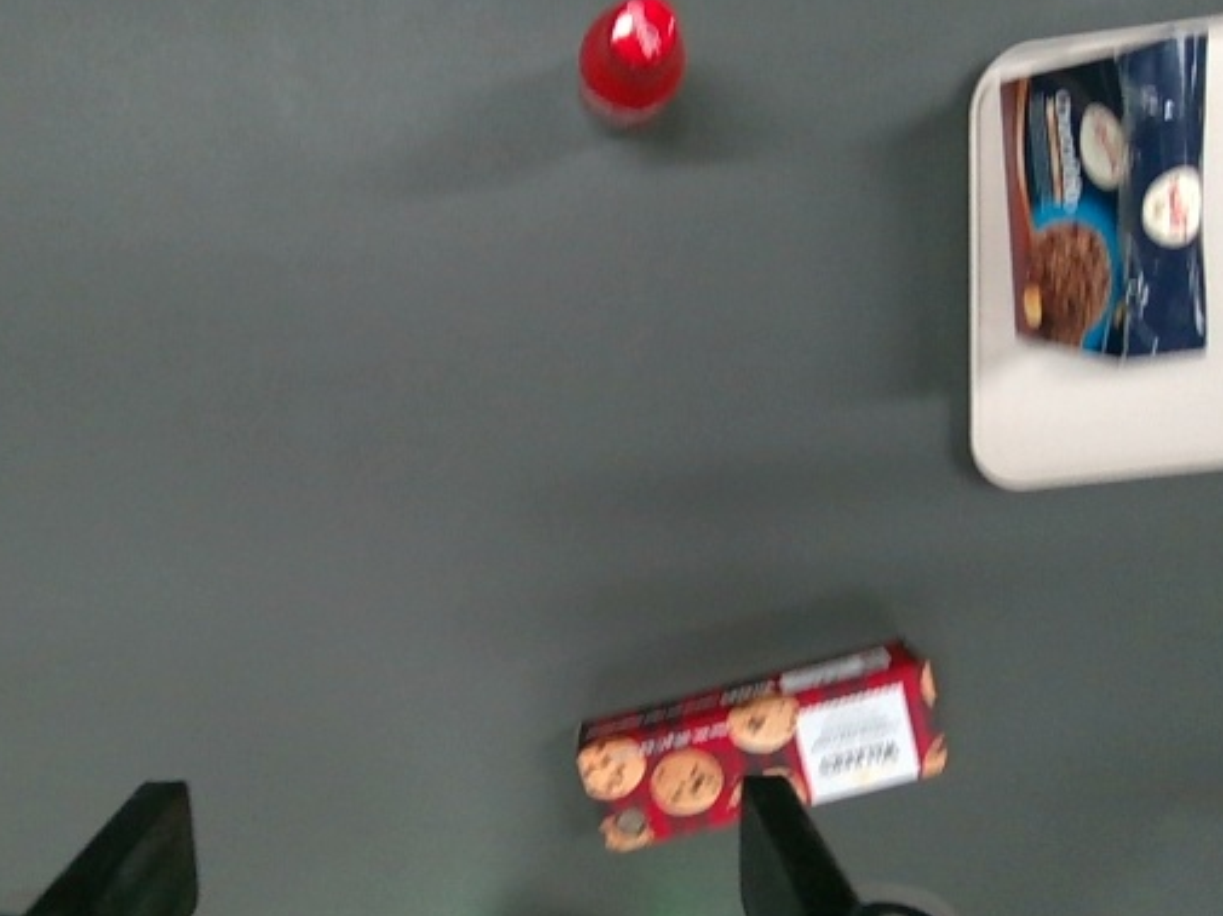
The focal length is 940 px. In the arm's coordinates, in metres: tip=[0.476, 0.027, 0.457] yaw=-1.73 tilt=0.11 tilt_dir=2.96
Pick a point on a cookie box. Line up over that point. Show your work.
Cookie box: pixel (662, 745)
Where the gripper would land: (503, 385)
Offset right in the picture ≈ 0.088 m
Offset up in the picture ≈ -0.196 m
Picture right, in the arm's axes = (cos(yaw), sin(yaw)) = (cos(-1.73), sin(-1.73)) = (-0.159, -0.987)
Picture up, in the arm's axes = (-sin(yaw), cos(yaw)) = (0.987, -0.159)
Move = offset right × picture right + offset up × picture up = 0.088 × (-0.159, -0.987) + (-0.196) × (0.987, -0.159) = (-0.207, -0.056) m
Goal = tip + move = (0.476, 0.027) + (-0.207, -0.056) = (0.269, -0.029) m
Length of the move = √((-0.207)² + (-0.056)²) = 0.214 m
Lined up before moving (within 0.02 m)? 0.214 ≥ 0.02, so no
